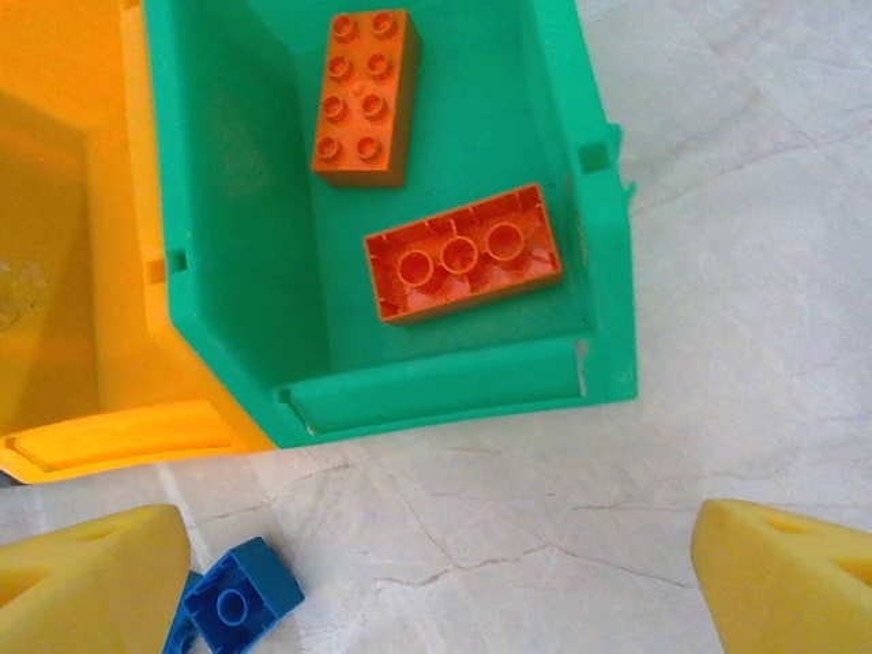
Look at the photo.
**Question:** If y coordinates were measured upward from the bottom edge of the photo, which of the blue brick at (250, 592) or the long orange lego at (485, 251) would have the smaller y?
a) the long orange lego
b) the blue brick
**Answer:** b

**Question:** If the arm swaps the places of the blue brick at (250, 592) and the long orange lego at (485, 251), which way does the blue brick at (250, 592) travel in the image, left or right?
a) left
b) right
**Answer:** b

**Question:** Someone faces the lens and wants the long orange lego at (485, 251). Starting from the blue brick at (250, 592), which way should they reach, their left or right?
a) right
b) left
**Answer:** b

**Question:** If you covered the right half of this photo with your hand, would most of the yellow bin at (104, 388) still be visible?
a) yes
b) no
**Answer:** a

